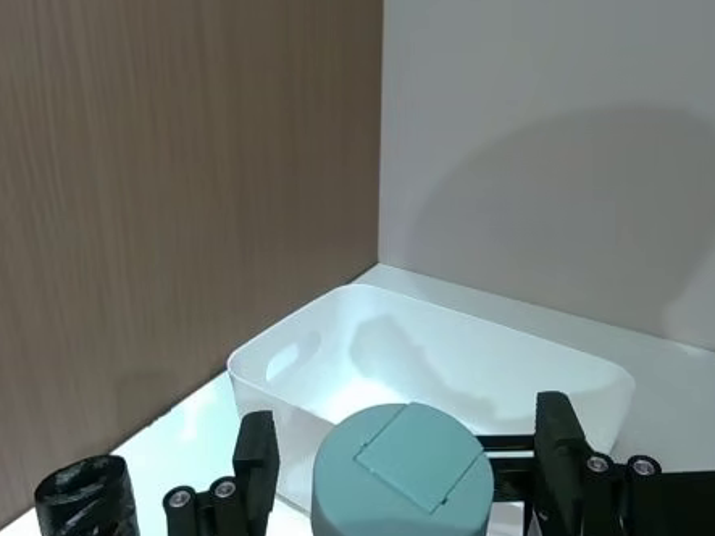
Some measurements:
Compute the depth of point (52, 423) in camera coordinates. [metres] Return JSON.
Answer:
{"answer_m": 0.554}
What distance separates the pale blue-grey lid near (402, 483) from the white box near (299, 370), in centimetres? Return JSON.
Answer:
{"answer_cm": 46.9}
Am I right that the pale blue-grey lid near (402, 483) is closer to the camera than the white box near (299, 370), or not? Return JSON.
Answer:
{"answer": true}
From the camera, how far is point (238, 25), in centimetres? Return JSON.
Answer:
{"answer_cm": 60.5}
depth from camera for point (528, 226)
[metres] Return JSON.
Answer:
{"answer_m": 0.812}
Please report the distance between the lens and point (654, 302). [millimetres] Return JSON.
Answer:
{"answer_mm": 761}
